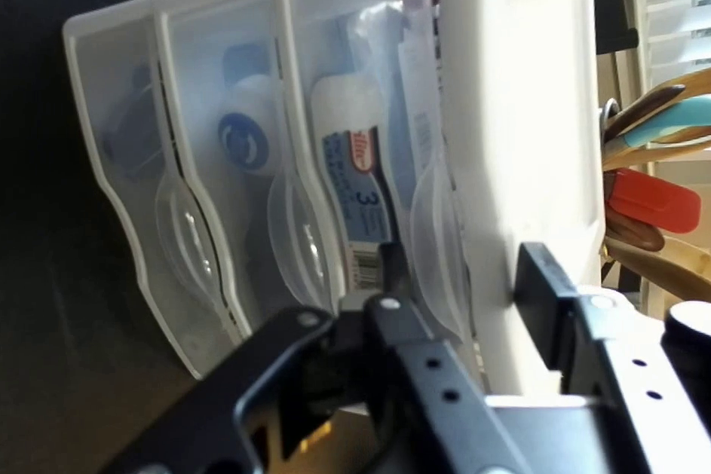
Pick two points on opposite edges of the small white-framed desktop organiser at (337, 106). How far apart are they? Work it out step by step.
Physical size ≈ 25.8 cm
Edge pixels: (96, 176), (599, 176)
Size in the image = 599 − 96 = 503 px
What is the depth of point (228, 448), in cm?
8.4
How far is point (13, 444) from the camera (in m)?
0.208
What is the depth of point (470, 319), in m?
0.170
